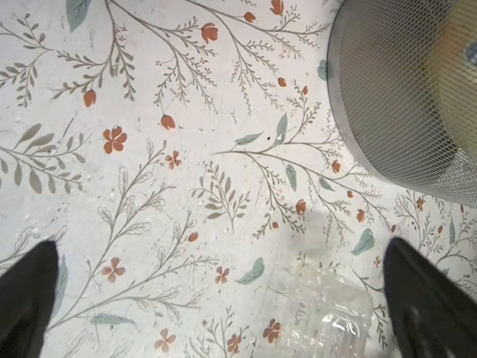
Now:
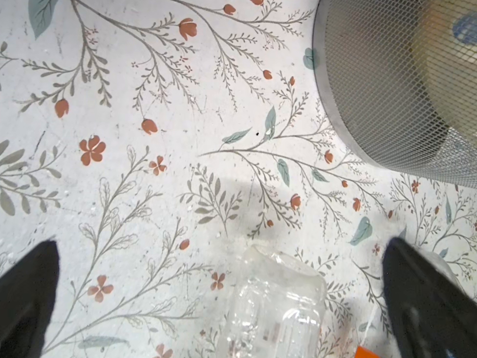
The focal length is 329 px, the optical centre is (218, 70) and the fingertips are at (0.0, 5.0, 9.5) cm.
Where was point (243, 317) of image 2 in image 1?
[243, 312]
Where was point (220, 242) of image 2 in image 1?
[226, 238]
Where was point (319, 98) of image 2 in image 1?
[331, 108]
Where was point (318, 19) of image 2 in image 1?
[335, 33]
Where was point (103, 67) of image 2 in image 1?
[130, 63]
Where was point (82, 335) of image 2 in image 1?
[94, 311]
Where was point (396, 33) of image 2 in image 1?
[410, 52]
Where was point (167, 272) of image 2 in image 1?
[176, 261]
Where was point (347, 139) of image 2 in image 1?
[355, 150]
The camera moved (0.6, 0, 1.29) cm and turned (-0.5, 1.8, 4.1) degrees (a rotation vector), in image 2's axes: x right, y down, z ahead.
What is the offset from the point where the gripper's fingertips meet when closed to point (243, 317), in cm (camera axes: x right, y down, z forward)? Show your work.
Match in image 1: (243, 312)
Lens distortion: small
With the camera's turn undone = (243, 312) rotated by (0.5, -1.8, -4.1) degrees = (249, 305)
Parallax in y = 305 - 317 = -12 px
Pixels from centre = 305 - 70 = 235 px
Depth = (focal length · move down - pixels from centre · move ahead) / parallax = (329 · 0 - 235 · 1.29) / (-12) = (0 - 303.15) / (-12) = -303.15 / (-12) = 25.3 cm
Right of the camera ≈ 1.9 cm
Down from the camera ≈ 17.8 cm
From the fingertips = (right, down, depth) - fingertips = (1.9, 17.8, 25.3) - (0.0, 5.0, 9.5) = (1.9, 12.8, 15.8) cm
Between the fingers? no
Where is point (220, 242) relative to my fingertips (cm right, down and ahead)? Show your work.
Match in image 1: (226, 238)
Lens distortion: small
With the camera's turn undone = (226, 238) rotated by (0.5, -1.8, -4.1) degrees = (227, 234)
Parallax in y = 234 - 242 = -8 px, too small to triangulate
Depth by eye ≈ 24.5 cm
Right of the camera ≈ 0.1 cm
Down from the camera ≈ 12.0 cm
From the fingertips = (right, down, depth) - fingertips = (0.1, 12.0, 24.5) - (0.0, 5.0, 9.5) = (0.1, 7.0, 15.0) cm
Between the fingers? no
